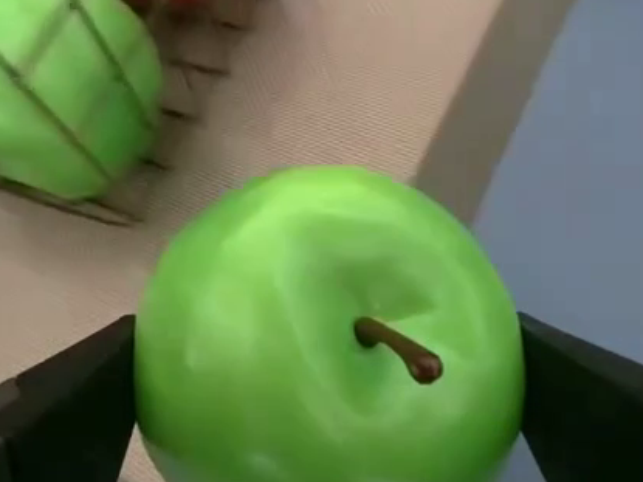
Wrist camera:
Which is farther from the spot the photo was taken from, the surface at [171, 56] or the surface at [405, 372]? The surface at [171, 56].
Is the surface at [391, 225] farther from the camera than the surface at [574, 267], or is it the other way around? The surface at [574, 267].
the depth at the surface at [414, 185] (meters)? 0.180 m.
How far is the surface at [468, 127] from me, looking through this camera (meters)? 0.185 m.
